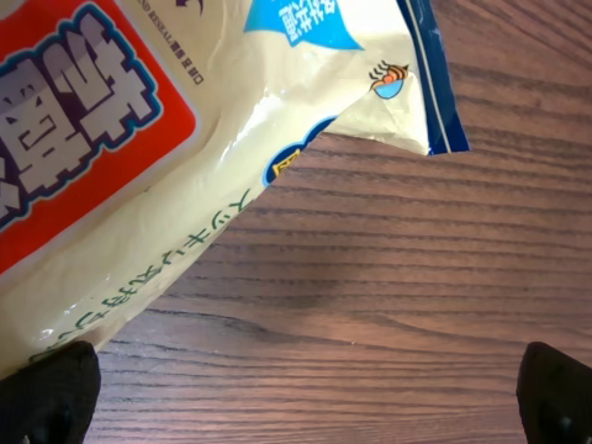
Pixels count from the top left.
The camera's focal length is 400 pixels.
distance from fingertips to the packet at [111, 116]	67mm
